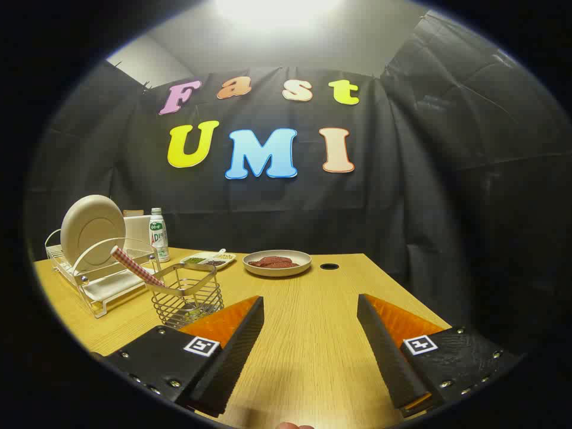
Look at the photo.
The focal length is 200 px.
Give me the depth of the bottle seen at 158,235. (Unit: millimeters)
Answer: 538 mm
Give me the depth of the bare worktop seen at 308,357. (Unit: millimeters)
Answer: 152 mm
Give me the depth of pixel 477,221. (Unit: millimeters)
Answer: 400 mm
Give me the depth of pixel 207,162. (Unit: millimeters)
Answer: 919 mm
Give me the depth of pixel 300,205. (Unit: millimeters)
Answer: 884 mm
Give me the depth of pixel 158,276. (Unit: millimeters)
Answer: 209 mm
